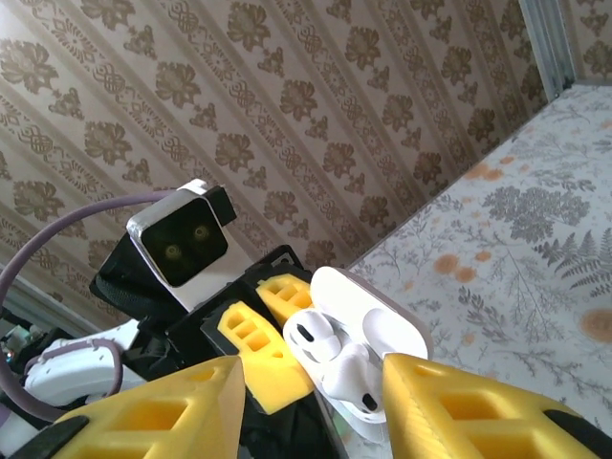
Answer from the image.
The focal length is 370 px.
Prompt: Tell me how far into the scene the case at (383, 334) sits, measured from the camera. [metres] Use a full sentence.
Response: The camera is separated from the case at (383, 334) by 0.138 m.

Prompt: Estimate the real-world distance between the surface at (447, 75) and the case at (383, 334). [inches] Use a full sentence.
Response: The distance from the surface at (447, 75) to the case at (383, 334) is 27.2 in.

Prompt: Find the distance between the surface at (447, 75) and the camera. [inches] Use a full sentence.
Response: The estimated depth of the surface at (447, 75) from the camera is 27.5 in.

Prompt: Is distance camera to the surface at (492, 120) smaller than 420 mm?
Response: no

